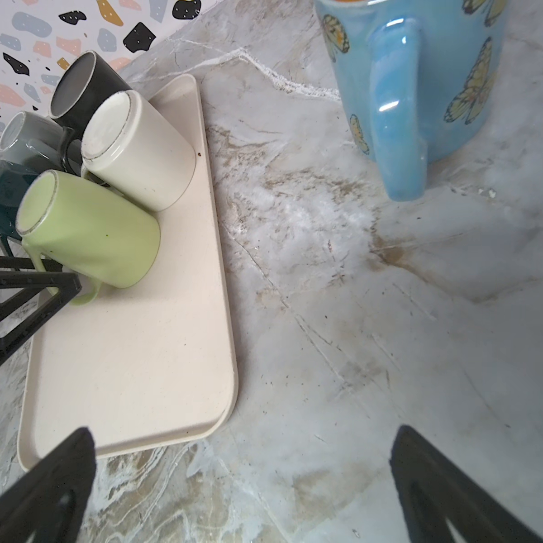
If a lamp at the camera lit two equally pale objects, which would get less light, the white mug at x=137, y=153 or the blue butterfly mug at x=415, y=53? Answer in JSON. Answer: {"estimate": "the white mug"}
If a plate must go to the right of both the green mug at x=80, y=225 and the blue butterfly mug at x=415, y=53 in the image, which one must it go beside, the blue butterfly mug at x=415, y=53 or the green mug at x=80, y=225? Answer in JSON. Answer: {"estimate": "the blue butterfly mug"}
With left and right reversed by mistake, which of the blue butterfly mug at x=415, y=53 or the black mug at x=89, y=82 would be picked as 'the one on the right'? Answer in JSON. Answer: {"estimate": "the black mug"}
